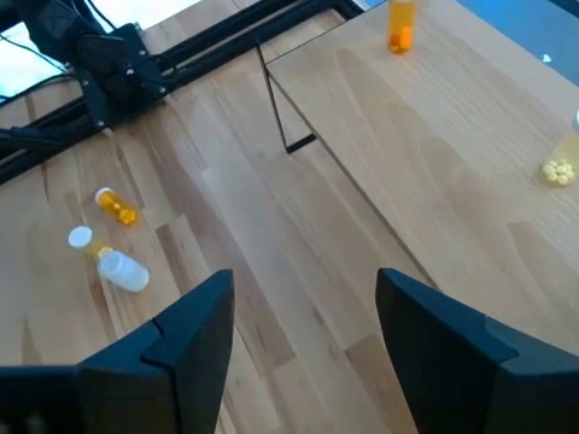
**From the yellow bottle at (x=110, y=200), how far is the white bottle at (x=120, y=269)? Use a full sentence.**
Between the yellow bottle at (x=110, y=200) and the white bottle at (x=120, y=269), the distance is 13.4 cm.

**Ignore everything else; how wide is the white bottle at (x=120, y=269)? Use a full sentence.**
The real-world width of the white bottle at (x=120, y=269) is close to 3.2 cm.

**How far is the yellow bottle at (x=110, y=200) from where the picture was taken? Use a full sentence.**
The z-distance from the camera to the yellow bottle at (x=110, y=200) is 52.7 cm.

